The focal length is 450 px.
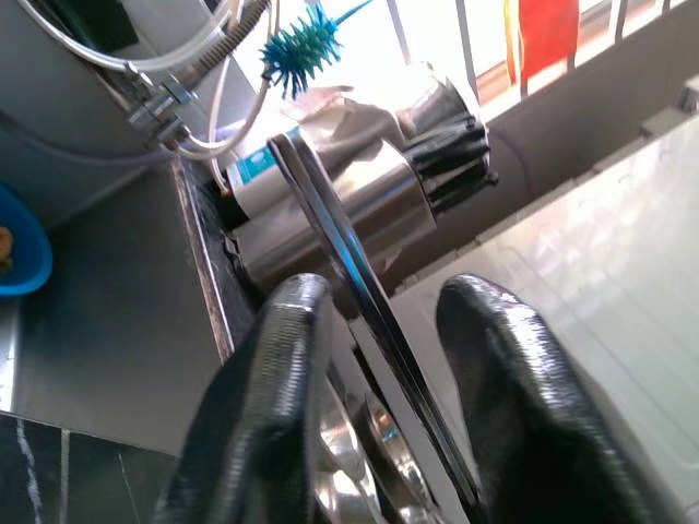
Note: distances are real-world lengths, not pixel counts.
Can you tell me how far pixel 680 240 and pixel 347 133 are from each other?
1.899ft

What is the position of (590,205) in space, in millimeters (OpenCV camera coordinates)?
(427, -100, 779)

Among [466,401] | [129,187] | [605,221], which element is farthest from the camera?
[605,221]

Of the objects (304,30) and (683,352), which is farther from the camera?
(683,352)

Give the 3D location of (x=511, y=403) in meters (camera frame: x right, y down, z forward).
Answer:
(0.023, 0.021, 0.063)

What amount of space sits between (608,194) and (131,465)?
838 mm

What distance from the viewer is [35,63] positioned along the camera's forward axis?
43.1 centimetres

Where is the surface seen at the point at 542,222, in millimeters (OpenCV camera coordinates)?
(344, -71, 790)

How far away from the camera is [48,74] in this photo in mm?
442

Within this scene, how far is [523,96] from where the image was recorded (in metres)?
0.85

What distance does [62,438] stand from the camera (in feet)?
0.54

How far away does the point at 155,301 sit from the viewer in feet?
1.36

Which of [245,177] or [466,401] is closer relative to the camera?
[466,401]

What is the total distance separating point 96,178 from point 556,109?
848mm

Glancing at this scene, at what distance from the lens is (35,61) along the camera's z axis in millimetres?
430

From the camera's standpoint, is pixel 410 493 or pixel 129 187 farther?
pixel 129 187

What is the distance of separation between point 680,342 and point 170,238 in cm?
71.6

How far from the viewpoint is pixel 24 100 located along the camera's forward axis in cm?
44.8

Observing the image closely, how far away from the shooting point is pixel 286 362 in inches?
2.55

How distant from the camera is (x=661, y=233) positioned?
719 millimetres

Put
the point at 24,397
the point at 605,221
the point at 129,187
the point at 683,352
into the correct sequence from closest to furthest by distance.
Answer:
the point at 24,397 < the point at 129,187 < the point at 683,352 < the point at 605,221

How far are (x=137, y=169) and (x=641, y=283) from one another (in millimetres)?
764

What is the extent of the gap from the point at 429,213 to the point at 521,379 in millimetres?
489
